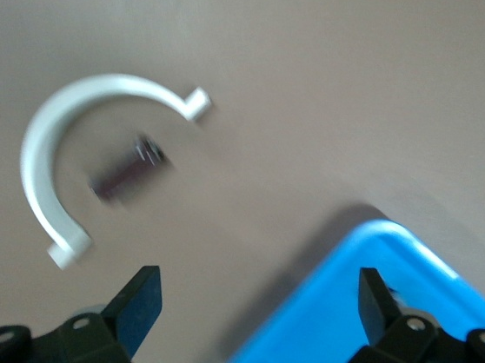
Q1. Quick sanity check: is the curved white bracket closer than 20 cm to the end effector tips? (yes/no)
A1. No.

